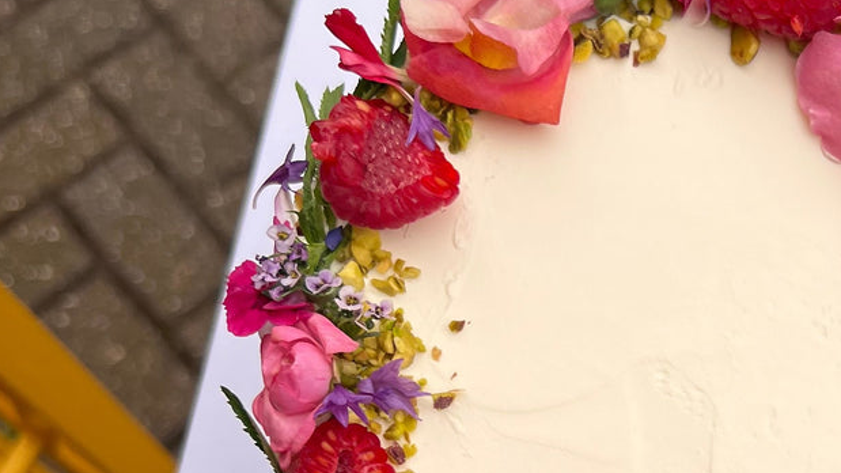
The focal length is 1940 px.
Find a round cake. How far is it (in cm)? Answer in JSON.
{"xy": [718, 370], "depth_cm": 40.6}
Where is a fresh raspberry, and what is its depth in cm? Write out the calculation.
Position in the image: (378, 166)
Endpoints: (314, 123), (436, 209)
Apparent span = √((436 − 314)² + (209 − 123)²) = 149 px
Actual span ≈ 3.0 cm
Depth = focal length × actual span ÷ apparent span = 1940 × 3.0 ÷ 149 = 39.1 cm
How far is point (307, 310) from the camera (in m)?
0.388
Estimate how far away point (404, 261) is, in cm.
40.5
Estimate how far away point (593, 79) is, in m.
0.414
